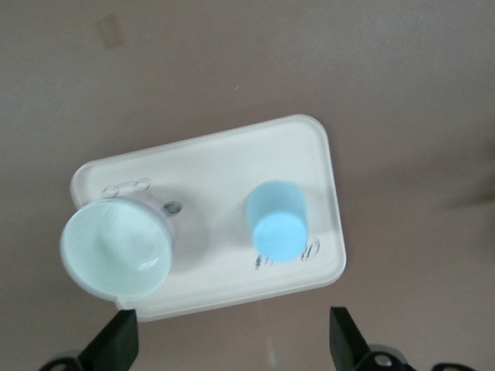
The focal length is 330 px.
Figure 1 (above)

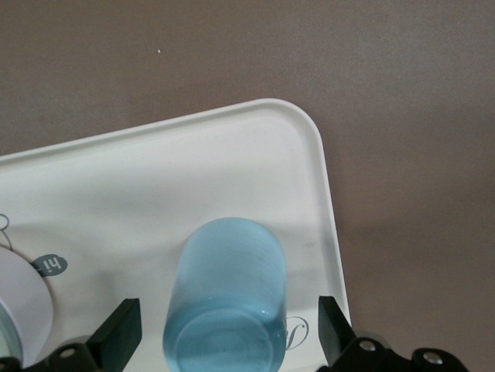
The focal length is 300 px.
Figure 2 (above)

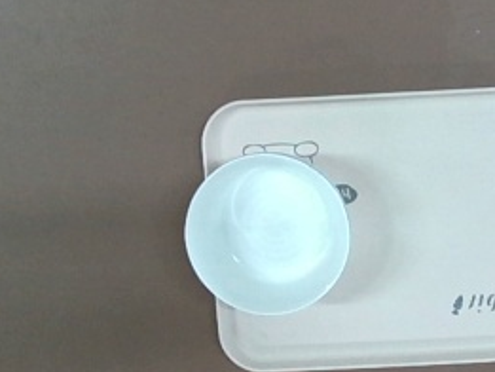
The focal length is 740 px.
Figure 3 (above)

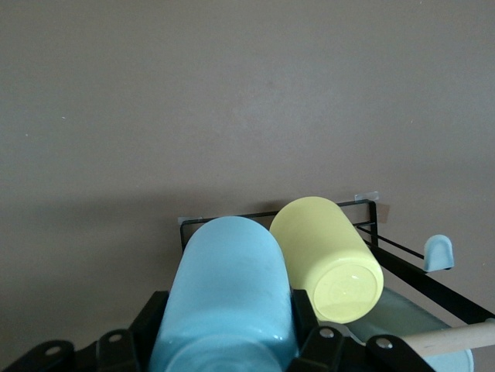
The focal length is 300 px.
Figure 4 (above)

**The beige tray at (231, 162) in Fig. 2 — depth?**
19.8 cm

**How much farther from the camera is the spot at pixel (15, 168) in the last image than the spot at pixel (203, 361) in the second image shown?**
18.1 cm

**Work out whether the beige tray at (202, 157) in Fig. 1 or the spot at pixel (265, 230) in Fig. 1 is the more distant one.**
the beige tray at (202, 157) in Fig. 1

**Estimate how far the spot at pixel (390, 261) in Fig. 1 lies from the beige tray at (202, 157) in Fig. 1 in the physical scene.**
27.7 cm

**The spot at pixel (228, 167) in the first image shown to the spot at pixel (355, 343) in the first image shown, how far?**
28.9 cm

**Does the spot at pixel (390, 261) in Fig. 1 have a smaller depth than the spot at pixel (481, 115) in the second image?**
no

